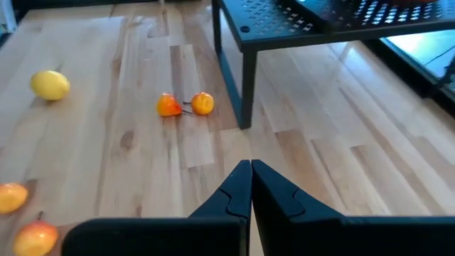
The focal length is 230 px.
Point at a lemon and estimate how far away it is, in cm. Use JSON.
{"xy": [50, 82], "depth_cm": 32.6}
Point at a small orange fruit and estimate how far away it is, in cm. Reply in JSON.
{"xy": [168, 106], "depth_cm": 32.0}
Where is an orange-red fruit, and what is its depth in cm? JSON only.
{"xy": [13, 191], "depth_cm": 23.5}
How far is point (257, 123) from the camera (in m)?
0.33
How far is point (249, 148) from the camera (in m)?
0.30
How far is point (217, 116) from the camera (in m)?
0.34
